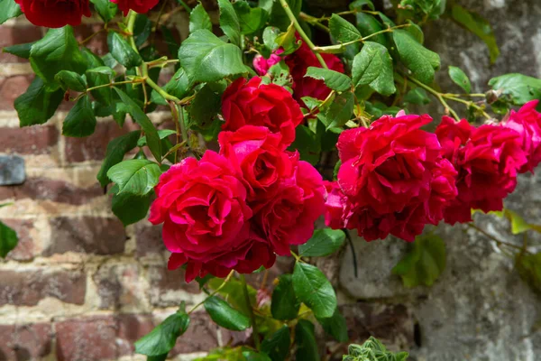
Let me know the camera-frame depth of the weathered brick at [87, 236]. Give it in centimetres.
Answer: 132.1
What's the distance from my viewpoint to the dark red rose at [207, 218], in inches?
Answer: 32.9
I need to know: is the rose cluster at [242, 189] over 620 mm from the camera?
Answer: yes
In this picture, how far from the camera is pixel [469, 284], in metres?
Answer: 1.376
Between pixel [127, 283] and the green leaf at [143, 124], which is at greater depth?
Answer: pixel [127, 283]
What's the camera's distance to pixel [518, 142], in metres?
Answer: 1.040
